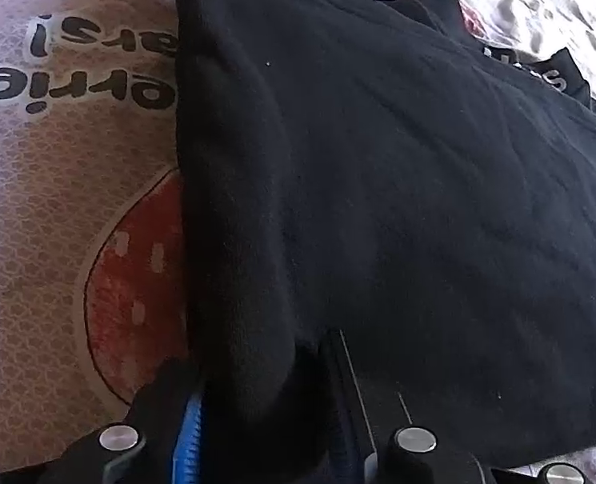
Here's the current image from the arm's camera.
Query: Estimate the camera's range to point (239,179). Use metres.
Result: 0.127
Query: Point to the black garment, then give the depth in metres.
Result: (469,198), 0.170 meters
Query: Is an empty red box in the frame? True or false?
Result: false
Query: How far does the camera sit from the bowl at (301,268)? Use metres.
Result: not in the image
